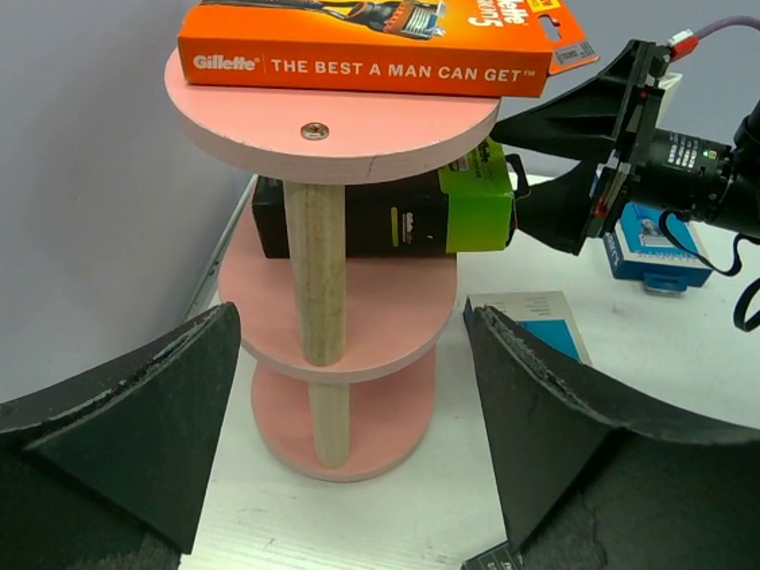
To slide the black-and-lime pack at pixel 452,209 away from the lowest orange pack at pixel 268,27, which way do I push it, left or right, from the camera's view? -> right
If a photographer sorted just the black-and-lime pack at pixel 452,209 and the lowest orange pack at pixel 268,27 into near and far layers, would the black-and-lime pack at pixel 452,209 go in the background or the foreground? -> the background
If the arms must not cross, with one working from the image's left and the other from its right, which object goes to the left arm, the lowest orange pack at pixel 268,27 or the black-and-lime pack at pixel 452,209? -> the lowest orange pack
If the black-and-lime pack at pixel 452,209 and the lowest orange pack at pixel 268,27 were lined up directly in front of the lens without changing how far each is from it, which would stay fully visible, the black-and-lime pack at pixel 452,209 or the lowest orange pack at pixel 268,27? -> the lowest orange pack
